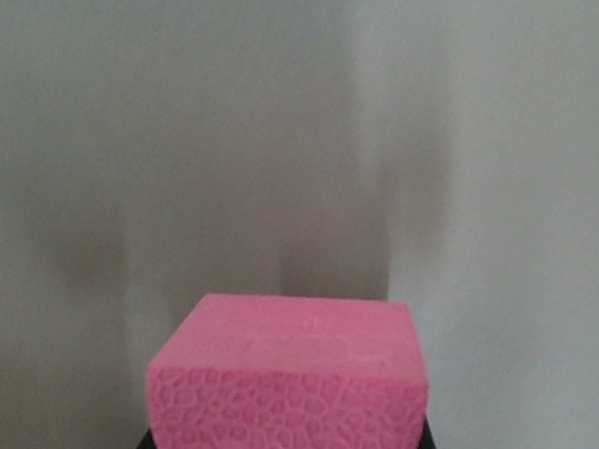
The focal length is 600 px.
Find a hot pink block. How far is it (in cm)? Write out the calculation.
Position in the image: (286, 398)
Edges: (155, 443), (416, 443)
Apparent size = 416 - 155 = 261 px
True size ≈ 5.7 cm
Depth = focal length × true size / apparent size = 600 × 5.7 / 261 = 13.1 cm
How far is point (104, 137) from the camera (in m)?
0.187
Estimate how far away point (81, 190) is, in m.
0.190
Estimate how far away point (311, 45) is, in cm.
18.4
